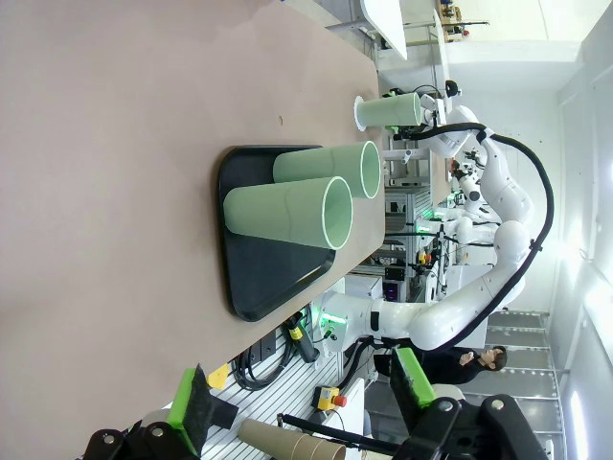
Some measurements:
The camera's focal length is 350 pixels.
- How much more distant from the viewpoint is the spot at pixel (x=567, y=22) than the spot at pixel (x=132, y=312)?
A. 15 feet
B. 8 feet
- B
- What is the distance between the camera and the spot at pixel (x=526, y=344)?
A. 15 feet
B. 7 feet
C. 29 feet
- A
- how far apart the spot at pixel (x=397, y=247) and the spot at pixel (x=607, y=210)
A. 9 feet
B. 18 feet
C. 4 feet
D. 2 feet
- A
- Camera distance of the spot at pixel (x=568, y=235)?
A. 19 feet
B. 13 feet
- B
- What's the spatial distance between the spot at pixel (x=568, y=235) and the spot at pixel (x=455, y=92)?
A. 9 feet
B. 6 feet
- A
